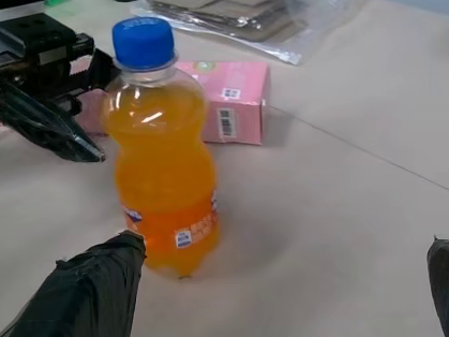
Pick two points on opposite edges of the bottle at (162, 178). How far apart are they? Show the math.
Physical size ≈ 15.5 cm
Endpoints: (143, 18), (174, 273)
Size in the image = √((174 − 143)² + (273 − 18)²) = 257 px
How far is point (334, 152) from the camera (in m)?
0.38
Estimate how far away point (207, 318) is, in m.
0.26
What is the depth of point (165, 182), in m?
0.24
